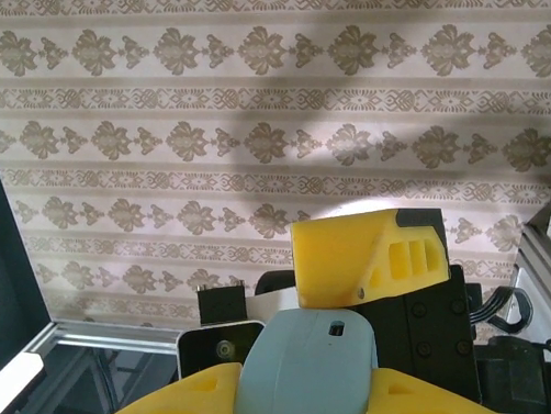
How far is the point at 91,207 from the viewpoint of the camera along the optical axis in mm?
826

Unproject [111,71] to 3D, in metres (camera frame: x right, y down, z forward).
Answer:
(-0.265, -0.218, 0.712)

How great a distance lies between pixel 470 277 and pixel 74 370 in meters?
3.991

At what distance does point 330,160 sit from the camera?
0.700m

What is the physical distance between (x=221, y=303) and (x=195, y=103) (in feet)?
1.823

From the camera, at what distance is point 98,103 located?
740 millimetres

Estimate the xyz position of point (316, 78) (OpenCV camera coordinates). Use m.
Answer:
(0.063, -0.194, 0.655)

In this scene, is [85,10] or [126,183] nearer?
[85,10]

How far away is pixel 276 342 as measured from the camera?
0.093 meters

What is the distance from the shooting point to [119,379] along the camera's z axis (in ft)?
13.635

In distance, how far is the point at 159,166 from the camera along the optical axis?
763 mm

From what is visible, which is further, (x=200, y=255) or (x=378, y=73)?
(x=200, y=255)

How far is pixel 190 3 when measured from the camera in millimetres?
649

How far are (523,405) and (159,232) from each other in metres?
0.642

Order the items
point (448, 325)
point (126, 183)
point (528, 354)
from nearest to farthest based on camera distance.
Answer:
point (448, 325), point (528, 354), point (126, 183)

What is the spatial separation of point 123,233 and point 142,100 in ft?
0.862

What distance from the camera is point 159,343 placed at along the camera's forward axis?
35.09 inches

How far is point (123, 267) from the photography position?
0.868 metres

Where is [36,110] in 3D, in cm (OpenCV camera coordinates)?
(-41.4, -16.7, 76.7)

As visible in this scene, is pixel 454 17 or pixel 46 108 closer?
pixel 454 17

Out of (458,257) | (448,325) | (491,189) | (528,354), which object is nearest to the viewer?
(448,325)

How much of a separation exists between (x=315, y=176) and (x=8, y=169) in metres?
0.582

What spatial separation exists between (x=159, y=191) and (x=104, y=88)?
0.629 feet
